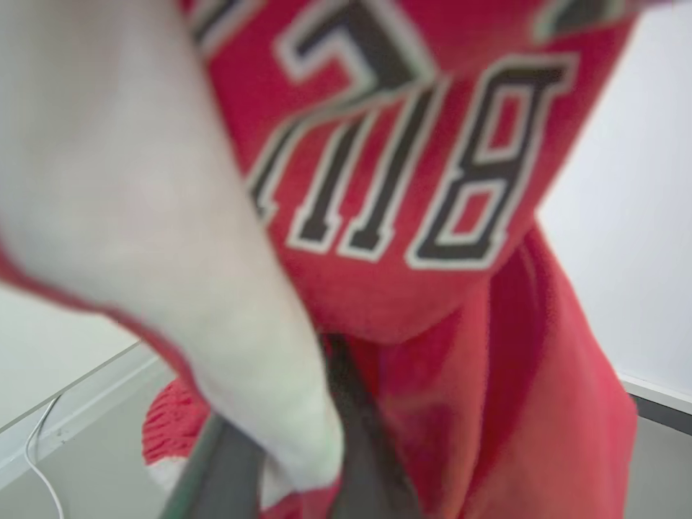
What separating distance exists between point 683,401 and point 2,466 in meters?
1.120

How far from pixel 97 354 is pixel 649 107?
95.1 cm

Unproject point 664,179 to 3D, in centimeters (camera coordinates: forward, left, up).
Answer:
(48.7, -40.4, 10.1)

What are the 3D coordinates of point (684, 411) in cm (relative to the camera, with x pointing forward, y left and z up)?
(57.0, -53.3, -23.8)

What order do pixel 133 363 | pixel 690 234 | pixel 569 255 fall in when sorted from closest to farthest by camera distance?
1. pixel 690 234
2. pixel 569 255
3. pixel 133 363

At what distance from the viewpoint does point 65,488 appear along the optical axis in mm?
481

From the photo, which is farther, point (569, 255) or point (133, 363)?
point (133, 363)

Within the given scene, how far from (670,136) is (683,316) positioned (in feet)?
0.842

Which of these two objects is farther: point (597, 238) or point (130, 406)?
point (130, 406)

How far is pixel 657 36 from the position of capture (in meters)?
0.435

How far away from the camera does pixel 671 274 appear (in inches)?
20.63

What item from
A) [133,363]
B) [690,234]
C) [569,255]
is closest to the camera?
[690,234]

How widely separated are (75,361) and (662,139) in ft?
3.190

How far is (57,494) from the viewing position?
0.475 meters

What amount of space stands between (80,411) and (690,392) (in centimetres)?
106.1

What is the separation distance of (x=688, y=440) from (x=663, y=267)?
0.887 feet

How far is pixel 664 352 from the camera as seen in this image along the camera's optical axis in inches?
22.38

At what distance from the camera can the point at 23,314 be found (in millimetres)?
513

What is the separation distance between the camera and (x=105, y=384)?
2.122 feet

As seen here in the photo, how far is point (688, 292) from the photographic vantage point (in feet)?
1.708

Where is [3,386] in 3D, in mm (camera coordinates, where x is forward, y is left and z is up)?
(496, 574, -212)

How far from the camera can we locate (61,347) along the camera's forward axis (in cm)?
57.0
